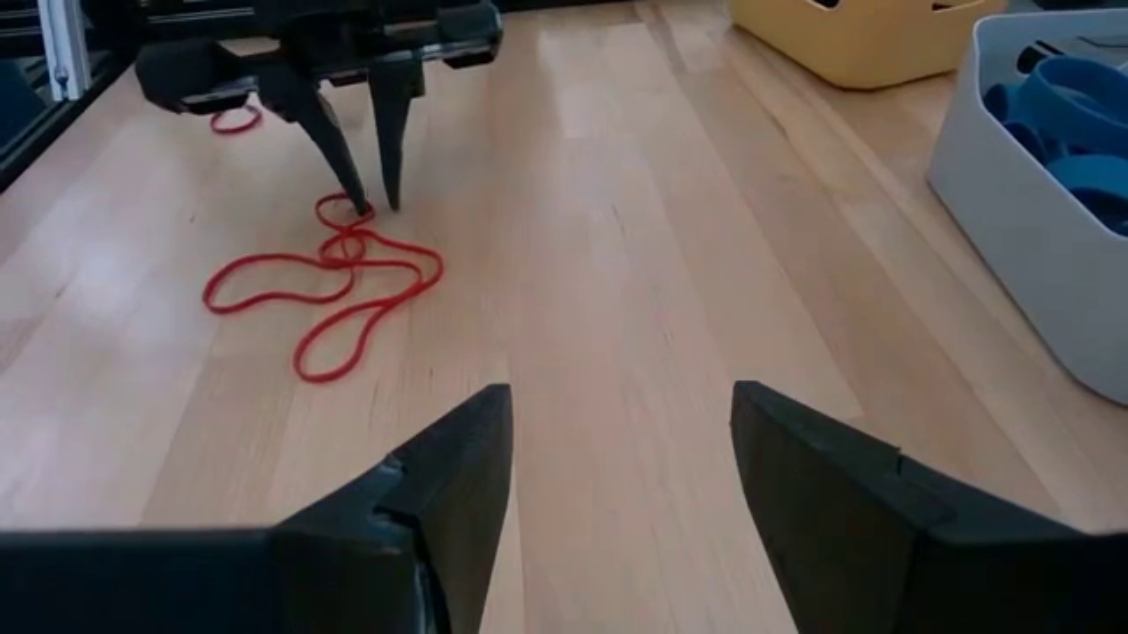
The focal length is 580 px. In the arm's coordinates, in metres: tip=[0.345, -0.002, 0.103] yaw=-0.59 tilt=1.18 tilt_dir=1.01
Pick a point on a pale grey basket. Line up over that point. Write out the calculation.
Pale grey basket: pixel (1054, 256)
Going straight down, the gripper lands at: (615, 619)
Gap right in the picture ≈ 0.188 m
Gap up in the picture ≈ 0.124 m
Picture right, in the arm's axes = (cos(yaw), sin(yaw)) = (cos(-0.59), sin(-0.59)) = (0.831, -0.556)
Picture up, in the arm's axes = (-sin(yaw), cos(yaw)) = (0.556, 0.831)
Move = gap right * picture right + gap up * picture up = 0.188 * (0.831, -0.556) + 0.124 * (0.556, 0.831) = (0.225, -0.001) m
New position = tip + move = (0.345, -0.002) + (0.225, -0.001) = (0.570, -0.003) m
Length of the move = sqrt(0.225^2 + (-0.001)^2) = 0.225 m
Already lined up (within 0.02 m)? 0.225 >= 0.02, so no
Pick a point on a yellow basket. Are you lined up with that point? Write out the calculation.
Yellow basket: pixel (868, 43)
Going straight down, the gripper lands at: (615, 619)
Gap right in the picture ≈ 0.185 m
Gap up in the picture ≈ 0.336 m
Picture right, in the arm's axes = (cos(yaw), sin(yaw)) = (cos(-0.59), sin(-0.59)) = (0.831, -0.556)
Picture up, in the arm's axes = (-sin(yaw), cos(yaw)) = (0.556, 0.831)
Move = gap right * picture right + gap up * picture up = 0.185 * (0.831, -0.556) + 0.336 * (0.556, 0.831) = (0.341, 0.176) m
New position = tip + move = (0.345, -0.002) + (0.341, 0.176) = (0.686, 0.174) m
Length of the move = sqrt(0.341^2 + 0.176^2) = 0.384 m
Lined up (within 0.02 m)? 0.384 >= 0.02, so no
